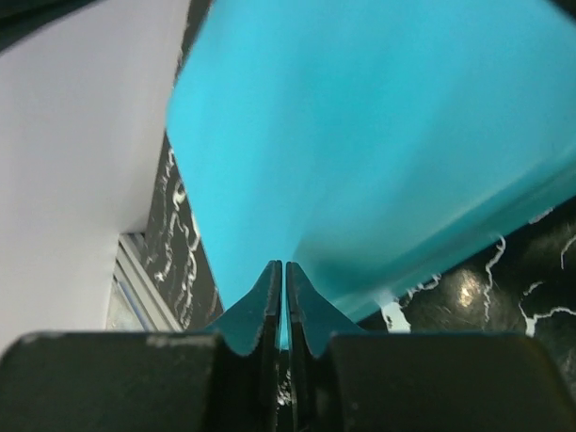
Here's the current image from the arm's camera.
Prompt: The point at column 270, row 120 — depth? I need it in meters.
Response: 0.169 m.

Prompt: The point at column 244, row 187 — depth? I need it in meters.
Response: 0.186 m.

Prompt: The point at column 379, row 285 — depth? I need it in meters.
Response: 0.130 m.

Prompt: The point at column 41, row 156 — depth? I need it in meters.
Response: 0.408 m.

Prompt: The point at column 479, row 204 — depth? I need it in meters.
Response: 0.105 m.

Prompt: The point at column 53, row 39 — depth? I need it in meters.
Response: 0.358 m.

